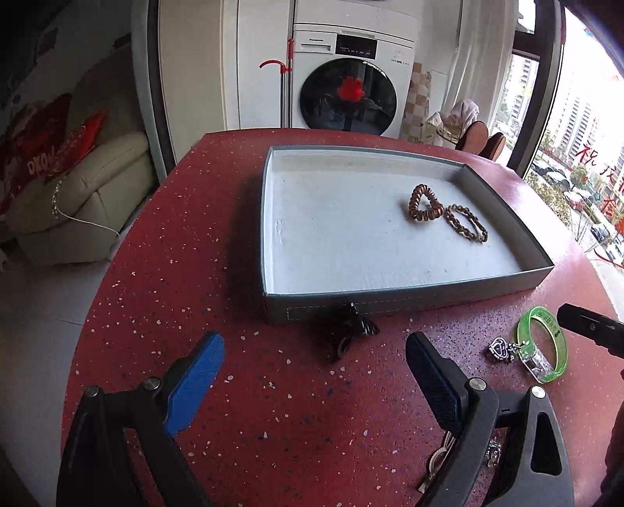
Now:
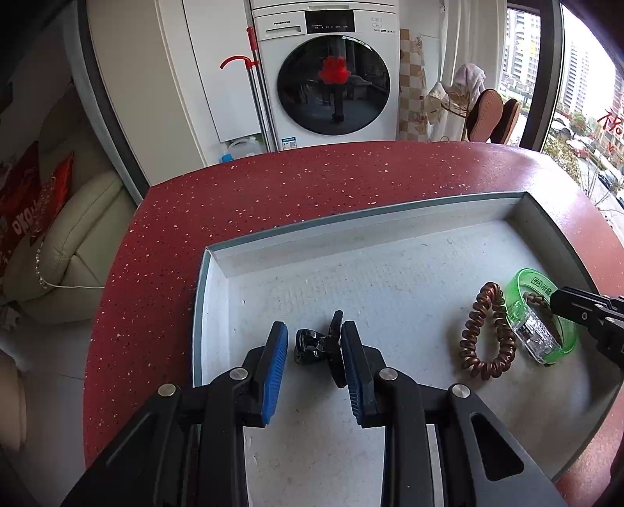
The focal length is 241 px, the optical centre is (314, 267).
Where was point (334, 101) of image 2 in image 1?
[344, 119]
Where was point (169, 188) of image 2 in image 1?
[223, 135]
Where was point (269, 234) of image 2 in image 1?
[307, 148]
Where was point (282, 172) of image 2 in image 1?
[308, 139]
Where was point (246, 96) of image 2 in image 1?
[275, 97]
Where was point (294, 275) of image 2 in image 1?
[315, 174]
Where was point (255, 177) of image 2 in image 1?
[290, 139]
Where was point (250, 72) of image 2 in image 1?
[282, 77]
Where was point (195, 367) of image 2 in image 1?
[265, 179]
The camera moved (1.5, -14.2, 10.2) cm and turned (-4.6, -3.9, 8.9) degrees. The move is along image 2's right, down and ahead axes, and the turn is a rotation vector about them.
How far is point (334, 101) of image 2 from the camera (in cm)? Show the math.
In image 1: (344, 119)
Lens distortion: too large to triangulate
Depth ≈ 87.9 cm
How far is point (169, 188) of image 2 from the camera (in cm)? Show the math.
In image 1: (223, 135)
Lens distortion: too large to triangulate
Depth ≈ 28.1 cm
